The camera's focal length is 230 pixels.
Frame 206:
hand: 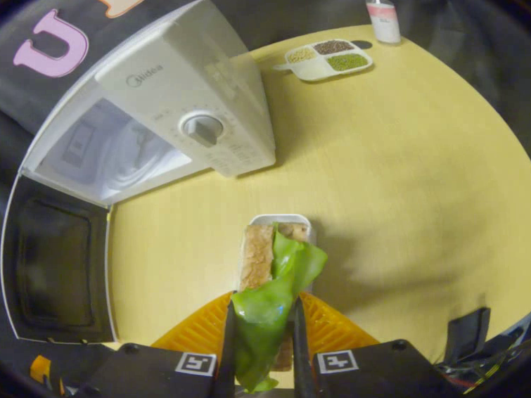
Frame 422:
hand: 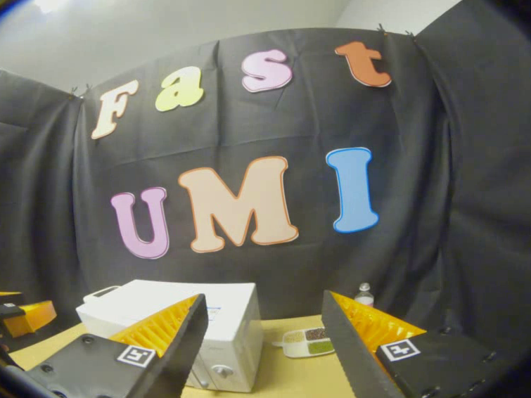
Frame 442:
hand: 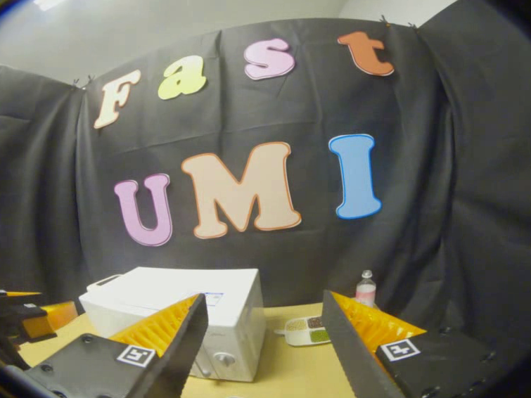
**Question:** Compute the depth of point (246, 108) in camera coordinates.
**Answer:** 69.4cm

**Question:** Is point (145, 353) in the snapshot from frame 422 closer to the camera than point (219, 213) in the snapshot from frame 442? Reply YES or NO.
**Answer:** YES

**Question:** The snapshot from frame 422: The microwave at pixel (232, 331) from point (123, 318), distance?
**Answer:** 24.7cm

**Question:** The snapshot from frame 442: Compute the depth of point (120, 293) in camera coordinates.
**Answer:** 41.7cm

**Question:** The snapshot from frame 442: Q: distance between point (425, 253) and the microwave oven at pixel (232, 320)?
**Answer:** 71.9cm

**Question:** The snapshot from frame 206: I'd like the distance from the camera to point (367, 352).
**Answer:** 5.9cm

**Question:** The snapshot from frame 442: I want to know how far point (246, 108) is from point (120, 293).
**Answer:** 72.2cm

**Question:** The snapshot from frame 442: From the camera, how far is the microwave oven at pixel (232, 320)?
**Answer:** 32.7cm

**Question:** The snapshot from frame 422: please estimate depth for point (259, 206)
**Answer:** 69.9cm

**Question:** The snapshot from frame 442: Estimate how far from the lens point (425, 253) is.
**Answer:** 65.1cm

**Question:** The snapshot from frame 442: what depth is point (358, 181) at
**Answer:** 66.8cm

